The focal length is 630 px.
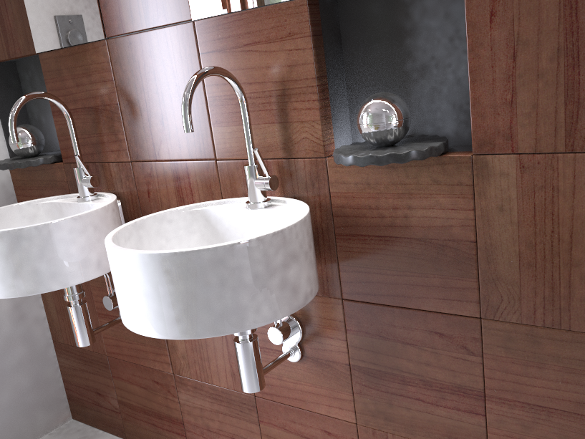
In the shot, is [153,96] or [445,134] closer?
[445,134]

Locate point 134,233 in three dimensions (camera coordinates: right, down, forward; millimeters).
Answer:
(-342, 31, 1378)

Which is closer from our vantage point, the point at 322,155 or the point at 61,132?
the point at 322,155

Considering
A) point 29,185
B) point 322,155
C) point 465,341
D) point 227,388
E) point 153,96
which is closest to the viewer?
point 465,341

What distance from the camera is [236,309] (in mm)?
1126

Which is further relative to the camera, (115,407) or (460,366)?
(115,407)

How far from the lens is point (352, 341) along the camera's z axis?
56.0 inches

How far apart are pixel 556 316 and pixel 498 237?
172 millimetres

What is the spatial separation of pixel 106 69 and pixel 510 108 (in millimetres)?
1059

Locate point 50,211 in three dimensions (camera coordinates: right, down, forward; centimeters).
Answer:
(-71, -2, 186)

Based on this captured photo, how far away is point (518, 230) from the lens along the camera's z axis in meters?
1.13

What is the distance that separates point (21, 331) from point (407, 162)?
5.22 ft

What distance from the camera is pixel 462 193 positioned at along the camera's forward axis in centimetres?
117

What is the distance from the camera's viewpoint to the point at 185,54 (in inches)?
58.7

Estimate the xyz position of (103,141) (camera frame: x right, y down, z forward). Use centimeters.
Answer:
(-52, -21, 176)

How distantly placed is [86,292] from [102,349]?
0.20m

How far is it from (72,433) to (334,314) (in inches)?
51.0

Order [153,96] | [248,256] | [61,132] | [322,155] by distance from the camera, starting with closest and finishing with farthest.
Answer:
[248,256] → [322,155] → [153,96] → [61,132]

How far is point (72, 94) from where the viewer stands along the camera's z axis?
5.86 ft

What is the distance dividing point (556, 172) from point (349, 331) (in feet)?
1.89

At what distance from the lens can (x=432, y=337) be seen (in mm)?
1293

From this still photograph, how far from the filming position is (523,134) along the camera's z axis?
108cm

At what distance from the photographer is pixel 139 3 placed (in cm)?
153
